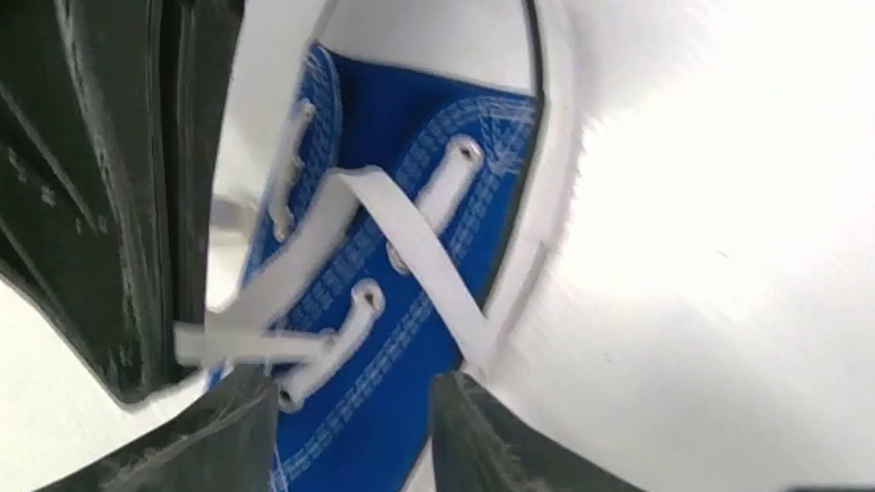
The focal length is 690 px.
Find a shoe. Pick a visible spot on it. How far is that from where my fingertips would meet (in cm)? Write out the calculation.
Where the fingertips would meet: pixel (350, 381), depth ≈ 14.9 cm
Shoe: pixel (415, 198), depth ≈ 19.2 cm
Forward = object depth - fingertip depth = 19.2 - 14.9 = 4.3 cm
Right of the fingertips ≈ 1.7 cm
Down from the fingertips ≈ -4.6 cm
Total distance = √(forward² + right² + down²) = √(4.3² + 1.7² + (-4.6)²) = 6.5 cm
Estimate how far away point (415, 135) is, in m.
0.190
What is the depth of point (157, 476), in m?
0.085
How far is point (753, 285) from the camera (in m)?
0.195
